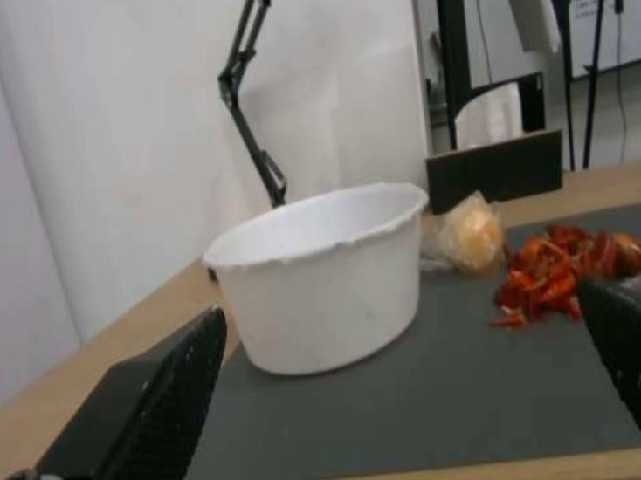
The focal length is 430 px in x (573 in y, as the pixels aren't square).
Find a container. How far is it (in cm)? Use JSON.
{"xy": [318, 275], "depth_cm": 33.2}
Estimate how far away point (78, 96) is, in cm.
90.7
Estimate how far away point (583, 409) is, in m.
0.253
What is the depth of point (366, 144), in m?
0.817
